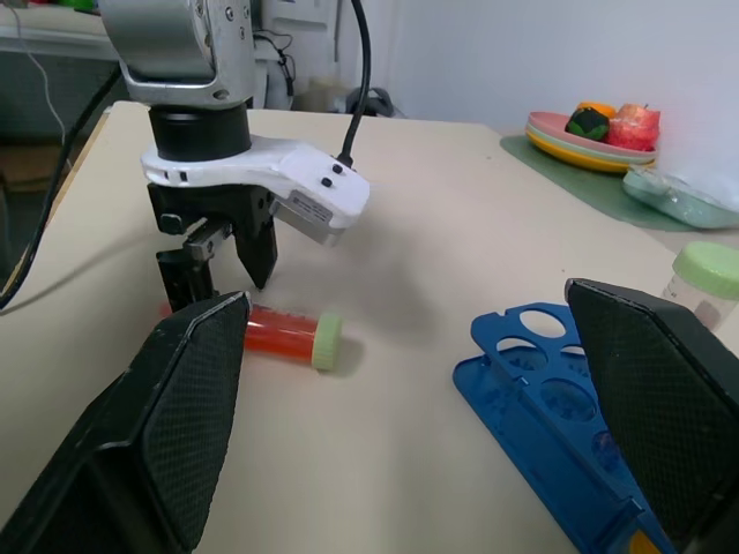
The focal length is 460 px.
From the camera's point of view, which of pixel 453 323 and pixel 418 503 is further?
pixel 453 323

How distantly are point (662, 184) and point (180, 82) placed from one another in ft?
1.848

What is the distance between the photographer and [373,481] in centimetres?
22.3

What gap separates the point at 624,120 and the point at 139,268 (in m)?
0.690

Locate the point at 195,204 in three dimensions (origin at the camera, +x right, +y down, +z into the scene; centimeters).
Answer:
(-9.1, -3.9, 24.8)

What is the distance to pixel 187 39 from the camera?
192 millimetres

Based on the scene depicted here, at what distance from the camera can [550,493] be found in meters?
0.217

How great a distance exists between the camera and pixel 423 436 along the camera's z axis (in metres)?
0.250

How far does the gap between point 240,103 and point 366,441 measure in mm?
186

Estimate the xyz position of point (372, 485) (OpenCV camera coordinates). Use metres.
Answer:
(0.005, 0.102, 0.222)

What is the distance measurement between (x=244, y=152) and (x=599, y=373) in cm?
21.0

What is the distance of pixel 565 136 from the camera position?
647mm

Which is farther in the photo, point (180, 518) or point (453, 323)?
point (453, 323)

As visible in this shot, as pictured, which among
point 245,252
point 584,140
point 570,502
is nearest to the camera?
point 570,502

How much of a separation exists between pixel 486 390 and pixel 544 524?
70 mm

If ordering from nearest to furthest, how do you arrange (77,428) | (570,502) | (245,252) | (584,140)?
(77,428)
(570,502)
(245,252)
(584,140)

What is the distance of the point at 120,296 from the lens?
31.2cm

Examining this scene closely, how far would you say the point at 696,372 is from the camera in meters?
0.063

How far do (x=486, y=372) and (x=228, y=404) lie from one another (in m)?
0.208

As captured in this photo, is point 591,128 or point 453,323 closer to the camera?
point 453,323

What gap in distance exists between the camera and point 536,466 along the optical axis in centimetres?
22.4

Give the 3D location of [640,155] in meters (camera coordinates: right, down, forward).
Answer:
(0.402, -0.175, 0.652)

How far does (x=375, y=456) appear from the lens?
0.235m
